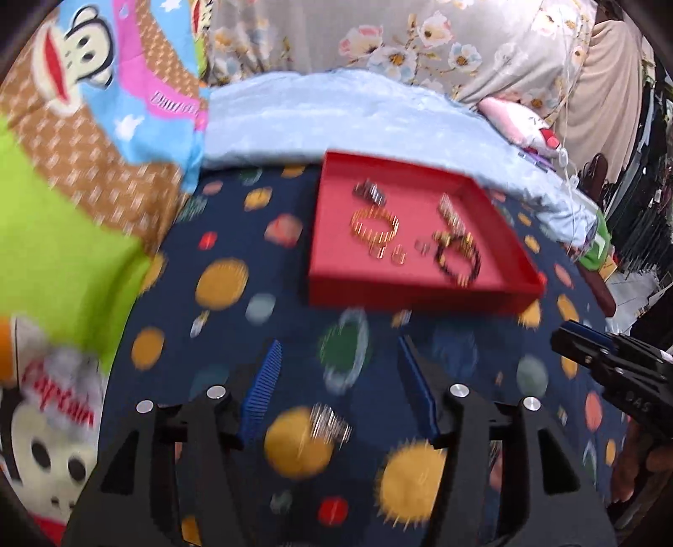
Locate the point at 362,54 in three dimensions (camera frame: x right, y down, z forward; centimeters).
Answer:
(11.0, -92.2, 80.1)

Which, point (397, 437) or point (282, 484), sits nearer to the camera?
point (282, 484)

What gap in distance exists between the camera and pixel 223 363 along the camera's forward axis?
17.8cm

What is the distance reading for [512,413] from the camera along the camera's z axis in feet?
0.21

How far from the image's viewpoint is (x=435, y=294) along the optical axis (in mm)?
204

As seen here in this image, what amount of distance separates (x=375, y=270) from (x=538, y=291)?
176mm

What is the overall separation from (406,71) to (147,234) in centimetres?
118.7

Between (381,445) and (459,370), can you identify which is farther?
(459,370)

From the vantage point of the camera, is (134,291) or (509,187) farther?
(509,187)

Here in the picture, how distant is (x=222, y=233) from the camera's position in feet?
0.90

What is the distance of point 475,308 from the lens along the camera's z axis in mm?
221

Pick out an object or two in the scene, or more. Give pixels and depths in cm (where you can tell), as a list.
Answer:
- shallow red tray (417, 293): 20.3 cm
- silver watch (370, 193): 33.2 cm
- pale blue quilt (358, 114): 54.3 cm
- dark bead bracelet (457, 257)
- cartoon-monkey blanket (84, 105)
- navy bedsheet (236, 337): 19.5 cm

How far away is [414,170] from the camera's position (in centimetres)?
36.1

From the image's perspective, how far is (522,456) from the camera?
4.4 centimetres

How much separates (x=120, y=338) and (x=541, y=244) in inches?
24.15

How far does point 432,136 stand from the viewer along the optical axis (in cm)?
53.3

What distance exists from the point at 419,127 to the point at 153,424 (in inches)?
28.07

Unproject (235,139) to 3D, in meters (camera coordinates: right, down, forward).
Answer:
(-0.167, -0.221, 0.365)
